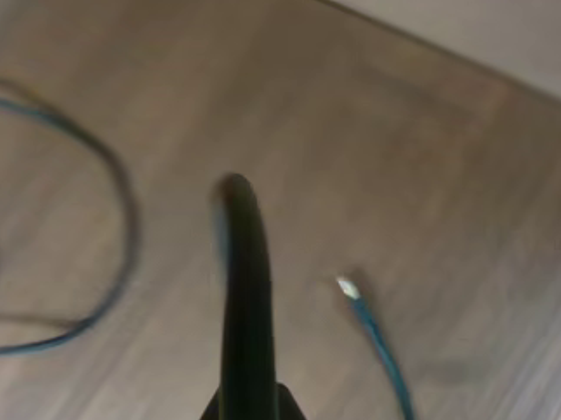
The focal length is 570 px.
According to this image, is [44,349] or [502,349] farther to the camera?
[44,349]

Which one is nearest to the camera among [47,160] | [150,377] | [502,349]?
[502,349]

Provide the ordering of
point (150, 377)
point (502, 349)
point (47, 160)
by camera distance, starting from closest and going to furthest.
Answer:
point (502, 349) < point (150, 377) < point (47, 160)

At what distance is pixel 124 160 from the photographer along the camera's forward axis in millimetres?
428

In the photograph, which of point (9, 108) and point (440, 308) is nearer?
point (440, 308)

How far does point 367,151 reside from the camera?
402mm

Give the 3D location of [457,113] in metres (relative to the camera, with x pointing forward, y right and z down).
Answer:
(0.400, 0.124, -0.068)

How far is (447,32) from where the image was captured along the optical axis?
388 mm

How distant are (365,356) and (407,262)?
2.66 inches

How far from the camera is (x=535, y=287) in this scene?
0.36m

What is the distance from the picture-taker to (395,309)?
37.4cm

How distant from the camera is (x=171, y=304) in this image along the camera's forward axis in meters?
0.40

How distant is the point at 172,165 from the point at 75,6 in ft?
0.58

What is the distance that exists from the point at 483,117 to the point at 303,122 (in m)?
0.13

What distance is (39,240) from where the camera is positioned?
1.382ft

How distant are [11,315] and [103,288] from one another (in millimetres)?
75

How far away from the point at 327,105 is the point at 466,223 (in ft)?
0.42

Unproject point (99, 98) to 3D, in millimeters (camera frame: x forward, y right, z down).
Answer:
(444, -145, -90)

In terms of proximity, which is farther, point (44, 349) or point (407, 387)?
point (44, 349)

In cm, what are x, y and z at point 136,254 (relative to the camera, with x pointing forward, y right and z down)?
(40.8, -10.6, 3.2)

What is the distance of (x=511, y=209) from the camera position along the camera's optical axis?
14.93 inches

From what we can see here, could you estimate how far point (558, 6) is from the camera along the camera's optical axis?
30.6 centimetres

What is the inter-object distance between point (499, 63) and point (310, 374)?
0.25 meters
